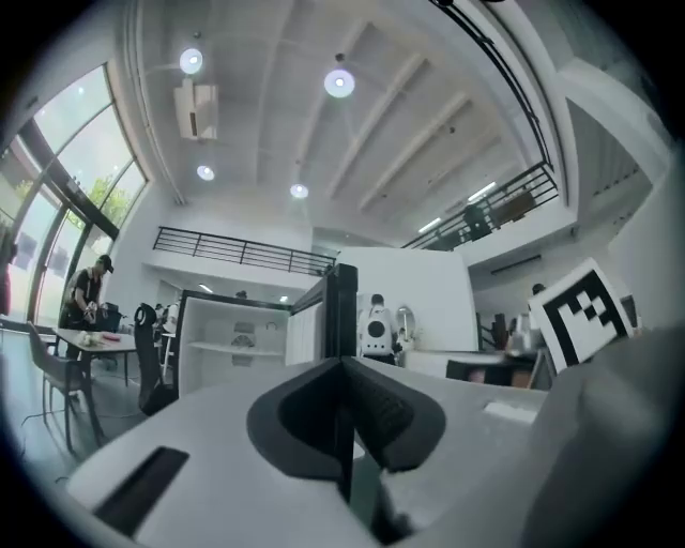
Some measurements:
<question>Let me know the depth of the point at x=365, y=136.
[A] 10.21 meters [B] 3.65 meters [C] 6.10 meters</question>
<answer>B</answer>
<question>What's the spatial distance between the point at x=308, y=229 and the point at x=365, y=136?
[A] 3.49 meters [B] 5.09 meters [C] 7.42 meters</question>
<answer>A</answer>
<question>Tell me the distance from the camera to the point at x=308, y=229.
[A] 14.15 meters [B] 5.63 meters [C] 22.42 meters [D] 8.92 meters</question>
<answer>B</answer>
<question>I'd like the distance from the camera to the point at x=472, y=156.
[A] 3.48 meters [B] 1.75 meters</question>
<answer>A</answer>
